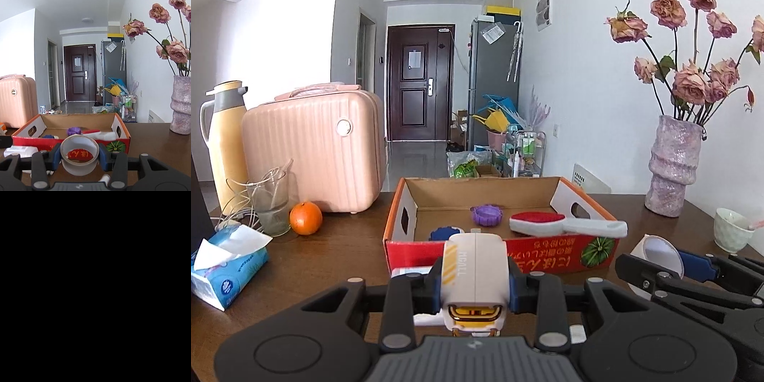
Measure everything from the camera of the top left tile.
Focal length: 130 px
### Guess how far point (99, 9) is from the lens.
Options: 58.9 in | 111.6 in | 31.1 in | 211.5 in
111.6 in

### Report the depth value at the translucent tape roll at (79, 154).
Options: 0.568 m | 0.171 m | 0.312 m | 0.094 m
0.312 m

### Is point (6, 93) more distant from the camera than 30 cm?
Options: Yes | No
Yes

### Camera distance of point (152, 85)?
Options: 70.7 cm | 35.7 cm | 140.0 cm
140.0 cm

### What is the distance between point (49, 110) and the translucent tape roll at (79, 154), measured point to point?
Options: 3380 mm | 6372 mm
3380 mm

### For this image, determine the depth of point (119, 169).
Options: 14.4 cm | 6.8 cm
6.8 cm

